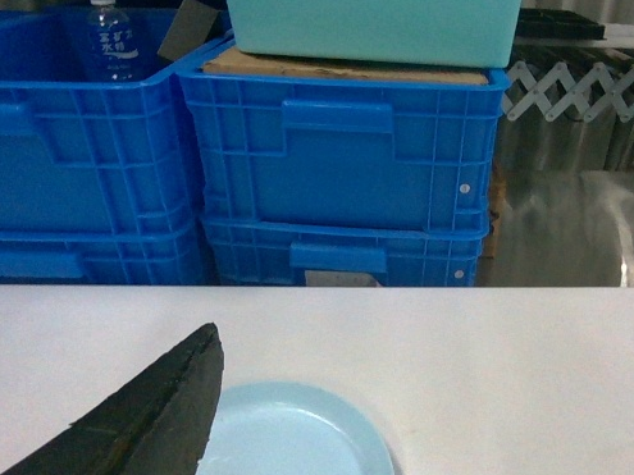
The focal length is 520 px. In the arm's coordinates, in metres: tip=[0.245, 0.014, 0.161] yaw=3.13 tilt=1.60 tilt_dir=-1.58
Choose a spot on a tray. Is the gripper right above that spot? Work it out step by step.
Tray: at (291, 460)
Where the gripper would land: below the picture
Error right in the picture ~ -0.075 m
Error up in the picture ~ 0.156 m
Picture right, in the arm's axes = (cos(yaw), sin(yaw)) = (cos(3.13), sin(3.13)) = (-1.000, 0.012)
Picture up, in the arm's axes = (-sin(yaw), cos(yaw)) = (-0.012, -1.000)
Move = error right * picture right + error up * picture up = -0.075 * (-1.000, 0.012) + 0.156 * (-0.012, -1.000) = (0.073, -0.157) m
New position = tip + move = (0.245, 0.014) + (0.073, -0.157) = (0.318, -0.143) m
Length of the move = sqrt(0.073**2 + (-0.157)**2) = 0.173 m
Lined up (within 0.02 m)? 0.173 >= 0.02, so no
